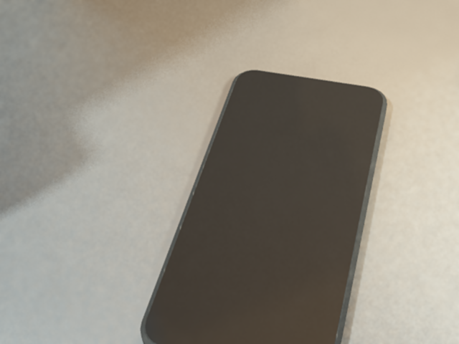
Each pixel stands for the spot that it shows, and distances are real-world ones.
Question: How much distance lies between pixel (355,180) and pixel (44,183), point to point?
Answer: About 13.2 centimetres

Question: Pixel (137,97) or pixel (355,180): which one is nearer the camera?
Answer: Pixel (355,180)

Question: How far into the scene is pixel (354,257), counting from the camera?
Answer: About 28.8 centimetres

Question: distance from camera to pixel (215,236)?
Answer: About 29.6 centimetres

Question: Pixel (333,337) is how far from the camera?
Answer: About 26.6 centimetres

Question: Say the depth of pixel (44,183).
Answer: About 32.8 centimetres

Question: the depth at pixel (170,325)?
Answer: About 27.3 centimetres

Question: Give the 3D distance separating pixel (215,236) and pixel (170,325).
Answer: About 4.1 centimetres

